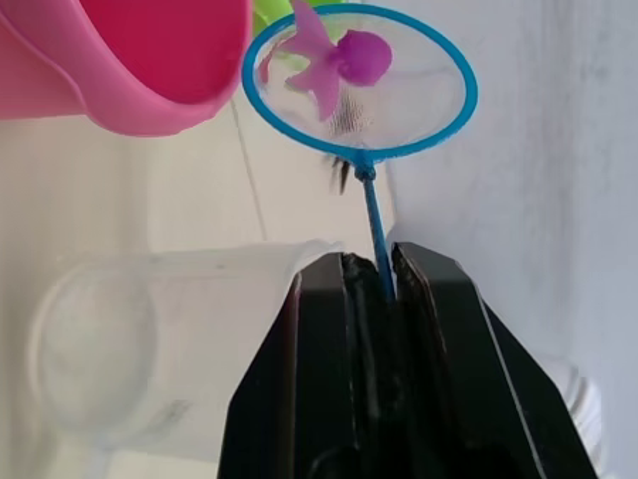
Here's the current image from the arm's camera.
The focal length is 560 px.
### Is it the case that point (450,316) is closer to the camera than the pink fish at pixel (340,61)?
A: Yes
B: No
A: Yes

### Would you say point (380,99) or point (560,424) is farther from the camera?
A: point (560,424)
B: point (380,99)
B: point (380,99)

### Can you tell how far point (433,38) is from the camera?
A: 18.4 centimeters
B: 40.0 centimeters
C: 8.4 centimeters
A: 18.4 centimeters

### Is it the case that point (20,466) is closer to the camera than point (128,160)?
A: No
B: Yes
B: Yes

